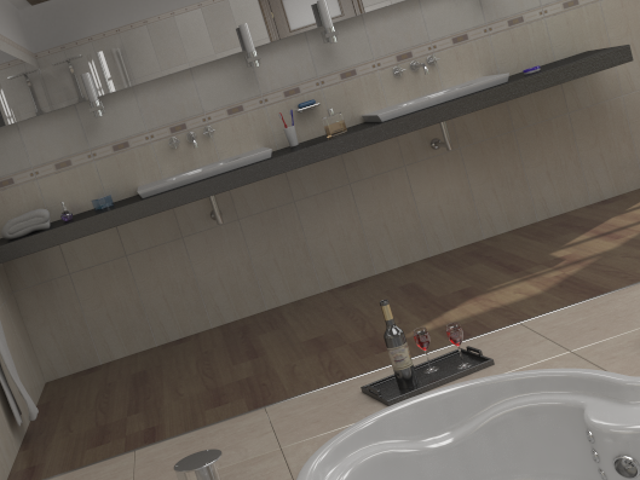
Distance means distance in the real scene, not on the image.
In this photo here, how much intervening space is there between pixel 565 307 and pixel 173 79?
93.9 inches

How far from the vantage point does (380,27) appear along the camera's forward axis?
5.54 metres

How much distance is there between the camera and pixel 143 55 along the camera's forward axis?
208 inches

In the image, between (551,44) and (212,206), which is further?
(551,44)

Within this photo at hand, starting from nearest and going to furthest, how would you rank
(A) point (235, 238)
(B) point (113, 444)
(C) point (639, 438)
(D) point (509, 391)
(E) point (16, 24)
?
(C) point (639, 438) → (D) point (509, 391) → (B) point (113, 444) → (E) point (16, 24) → (A) point (235, 238)

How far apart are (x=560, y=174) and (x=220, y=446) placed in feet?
9.46

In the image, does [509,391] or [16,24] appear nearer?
[509,391]

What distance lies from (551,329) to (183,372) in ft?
5.75

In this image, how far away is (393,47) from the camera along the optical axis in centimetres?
556

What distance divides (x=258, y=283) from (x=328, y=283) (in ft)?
1.22

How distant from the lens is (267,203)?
18.2ft

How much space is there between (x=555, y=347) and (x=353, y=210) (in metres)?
2.15

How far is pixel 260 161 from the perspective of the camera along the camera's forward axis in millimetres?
5073

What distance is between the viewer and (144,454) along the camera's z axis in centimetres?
378

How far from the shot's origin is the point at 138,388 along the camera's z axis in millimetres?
4760

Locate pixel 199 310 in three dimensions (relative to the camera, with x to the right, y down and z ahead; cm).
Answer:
(-63, 37, 555)

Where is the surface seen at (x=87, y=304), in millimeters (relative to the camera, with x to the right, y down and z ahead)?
(-1195, 329, 5455)

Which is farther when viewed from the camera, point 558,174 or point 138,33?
point 558,174

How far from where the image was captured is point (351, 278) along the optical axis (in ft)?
18.6

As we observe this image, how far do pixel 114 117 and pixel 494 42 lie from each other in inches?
78.1

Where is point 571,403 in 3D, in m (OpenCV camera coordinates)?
(0.75, 0.49, 3.24)

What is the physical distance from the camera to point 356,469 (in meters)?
3.24

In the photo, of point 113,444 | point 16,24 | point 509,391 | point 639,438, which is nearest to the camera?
point 639,438
